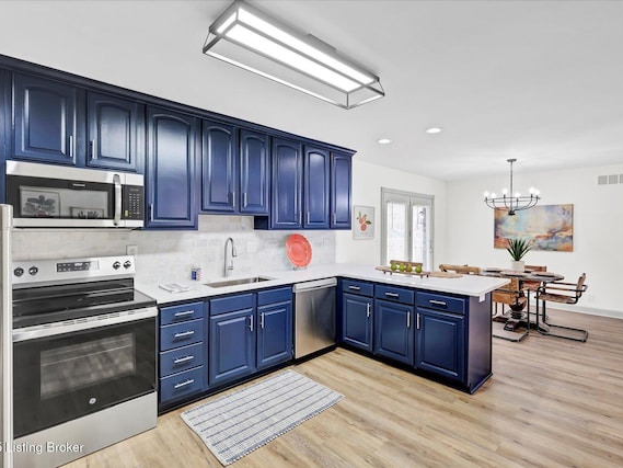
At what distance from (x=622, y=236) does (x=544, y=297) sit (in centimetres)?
198

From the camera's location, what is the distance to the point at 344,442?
7.41 ft

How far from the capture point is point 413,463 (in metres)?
2.07

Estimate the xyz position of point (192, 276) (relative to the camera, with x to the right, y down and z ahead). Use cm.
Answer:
(-114, 41, 322)

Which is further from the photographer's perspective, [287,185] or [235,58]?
[287,185]

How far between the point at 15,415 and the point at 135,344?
663 mm

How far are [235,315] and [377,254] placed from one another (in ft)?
9.88

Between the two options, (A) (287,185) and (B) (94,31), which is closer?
(B) (94,31)

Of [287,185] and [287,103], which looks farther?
[287,185]

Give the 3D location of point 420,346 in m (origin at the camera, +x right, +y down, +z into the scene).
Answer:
(1.03, 1.06, 3.15)

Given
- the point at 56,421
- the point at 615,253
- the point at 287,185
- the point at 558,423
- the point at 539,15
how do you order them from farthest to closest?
the point at 615,253
the point at 287,185
the point at 558,423
the point at 56,421
the point at 539,15

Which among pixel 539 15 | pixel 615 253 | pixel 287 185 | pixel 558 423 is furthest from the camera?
pixel 615 253

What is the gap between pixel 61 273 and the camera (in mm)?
2393

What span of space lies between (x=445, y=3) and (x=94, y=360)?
2.79 metres

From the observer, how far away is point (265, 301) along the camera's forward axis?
3145 mm

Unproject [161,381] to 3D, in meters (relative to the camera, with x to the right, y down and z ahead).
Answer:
(-1.11, 1.09, 2.48)

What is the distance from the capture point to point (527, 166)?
5410mm

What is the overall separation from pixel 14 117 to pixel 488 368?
422 centimetres

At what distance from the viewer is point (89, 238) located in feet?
8.58

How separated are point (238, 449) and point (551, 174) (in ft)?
21.3

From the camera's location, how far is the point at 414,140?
12.9ft

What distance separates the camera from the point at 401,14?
163 cm

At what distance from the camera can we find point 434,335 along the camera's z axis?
3057 millimetres
